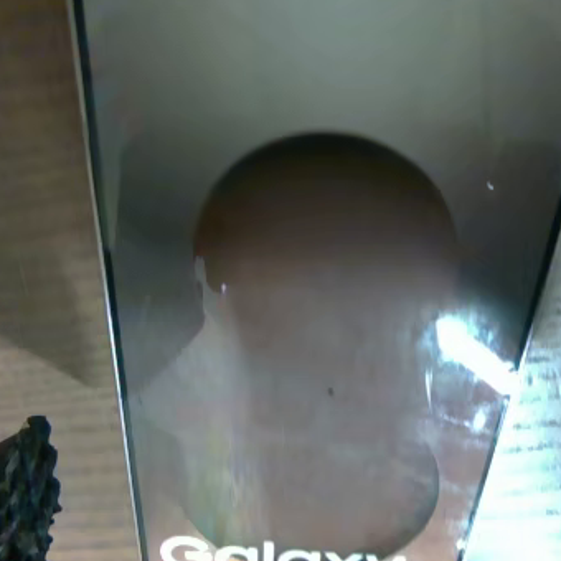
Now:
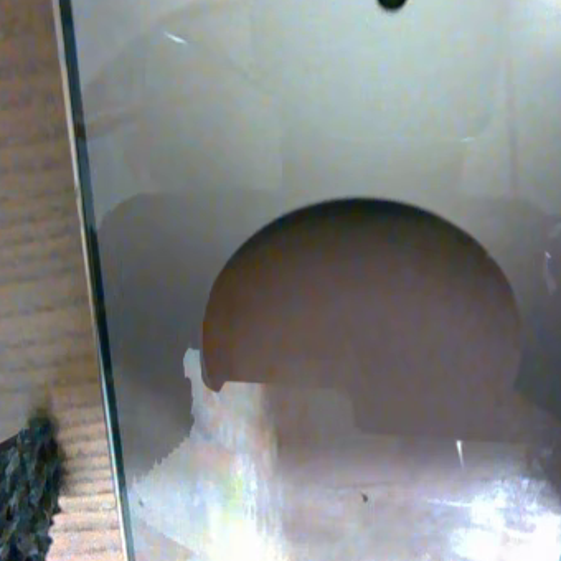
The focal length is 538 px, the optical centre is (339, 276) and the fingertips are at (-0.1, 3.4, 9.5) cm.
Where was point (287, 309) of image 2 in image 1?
[265, 231]
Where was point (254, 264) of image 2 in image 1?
[238, 195]
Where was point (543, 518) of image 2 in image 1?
[478, 407]
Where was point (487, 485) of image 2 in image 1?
[434, 383]
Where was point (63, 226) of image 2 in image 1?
[66, 158]
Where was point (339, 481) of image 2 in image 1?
[310, 380]
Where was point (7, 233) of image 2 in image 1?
[16, 164]
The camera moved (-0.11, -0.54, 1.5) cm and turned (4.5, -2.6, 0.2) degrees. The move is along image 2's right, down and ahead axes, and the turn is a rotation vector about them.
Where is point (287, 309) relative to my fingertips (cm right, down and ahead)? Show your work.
Match in image 1: (265, 231)
Lens distortion: small
Corrected for the turn = (265, 231) rotated by (-4.5, 2.6, -0.2) degrees = (290, 274)
Parallax in y = 274 − 309 = -35 px
Pixels from centre = 274 − 276 = -2 px
Depth = (focal length × move down − pixels from centre × move ahead) ÷ parallax = (538 × (-0.54) − (-2) × 1.5) ÷ (-35) = (-290.52 − (-3)) ÷ (-35) = -287.52 ÷ (-35) = 8.2 cm
Right of the camera = (x − centre x) × depth ÷ focal length = (287 − 339) × 8.2 ÷ 538 = -0.8 cm
Down from the camera = (y − centre y) × depth ÷ focal length = (309 − 276) × 8.2 ÷ 538 = 0.5 cm
Offset = (right, down, depth) − fingertips = (-0.8, 0.5, 8.2) − (-0.1, 3.4, 9.5) = (-0.7, -2.9, -1.3) cm
Between the fingers? no
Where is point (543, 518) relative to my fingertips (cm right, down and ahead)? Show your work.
Match in image 1: (478, 407)
Lens distortion: small
Corrected for the turn = (478, 407) rotated by (-4.5, 2.6, -0.2) degrees = (508, 454)
Parallax in y = 454 − 518 = -64 px
Pixels from centre = 454 − 276 = 178 px
Depth = (focal length × move down − pixels from centre × move ahead) ÷ parallax = (538 × (-0.54) − 178 × 1.5) ÷ (-64) = (-290.52 − 267) ÷ (-64) = -557.52 ÷ (-64) = 8.7 cm
Right of the camera = (x − centre x) × depth ÷ focal length = (543 − 339) × 8.7 ÷ 538 = 3.3 cm
Down from the camera = (y − centre y) × depth ÷ focal length = (518 − 276) × 8.7 ÷ 538 = 3.9 cm
Offset = (right, down, depth) − fingertips = (3.3, 3.9, 8.7) − (-0.1, 3.4, 9.5) = (3.4, 0.5, -0.8) cm
Between the fingers? maybe
